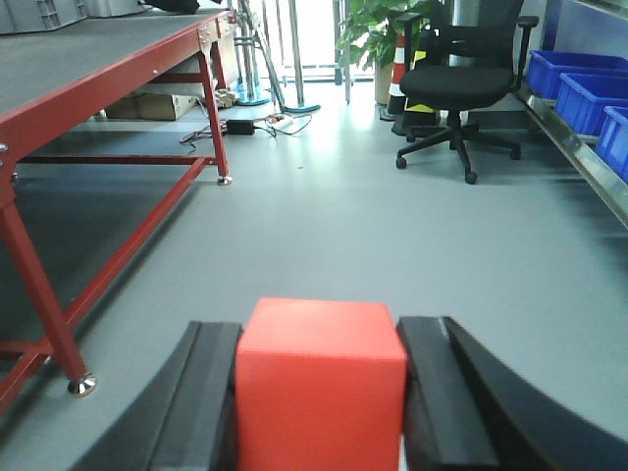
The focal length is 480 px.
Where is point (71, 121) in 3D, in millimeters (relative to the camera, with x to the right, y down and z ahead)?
(-645, -253, 1299)

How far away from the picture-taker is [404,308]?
1603mm

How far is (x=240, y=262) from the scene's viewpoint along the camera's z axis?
6.211ft

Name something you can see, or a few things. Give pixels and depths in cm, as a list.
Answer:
- magnetic block (321, 388): 8.8 cm
- floor (324, 236): 201.6 cm
- table (109, 82): 148.1 cm

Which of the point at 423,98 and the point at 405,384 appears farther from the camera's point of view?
the point at 423,98

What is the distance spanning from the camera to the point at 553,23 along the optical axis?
251.6 centimetres

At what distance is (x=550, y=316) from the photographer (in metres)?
1.533

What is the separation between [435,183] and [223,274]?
1141 mm

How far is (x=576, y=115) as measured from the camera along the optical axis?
1.930 m

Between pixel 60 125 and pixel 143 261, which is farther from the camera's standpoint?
pixel 143 261

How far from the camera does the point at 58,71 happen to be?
1.526 m

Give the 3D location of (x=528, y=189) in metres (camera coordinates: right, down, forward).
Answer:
(0.994, -0.120, 2.244)

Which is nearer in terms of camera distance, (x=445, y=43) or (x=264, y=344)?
(x=264, y=344)

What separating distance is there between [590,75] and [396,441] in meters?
2.473

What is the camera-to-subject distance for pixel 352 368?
0.087m

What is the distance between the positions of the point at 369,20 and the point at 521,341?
2.318 meters

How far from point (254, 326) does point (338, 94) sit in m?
3.751

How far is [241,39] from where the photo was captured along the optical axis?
9.674 feet
